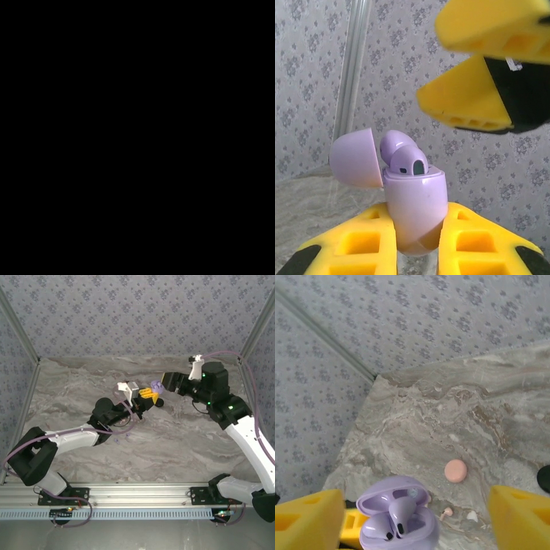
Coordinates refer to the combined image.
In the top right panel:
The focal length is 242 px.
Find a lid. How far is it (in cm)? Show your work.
Location: (356, 160)
Edges: (347, 133), (358, 186)
Size in pixels = √((358 − 347)² + (186 − 133)²) = 54 px
True size ≈ 1.8 cm
Distance from the camera = focal length × true size / size in pixels = 242 × 1.8 / 54 = 8.1 cm
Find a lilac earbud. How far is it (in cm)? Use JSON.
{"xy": [409, 160], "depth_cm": 7.8}
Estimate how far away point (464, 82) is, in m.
0.164
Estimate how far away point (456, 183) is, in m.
0.679
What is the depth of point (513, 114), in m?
0.161
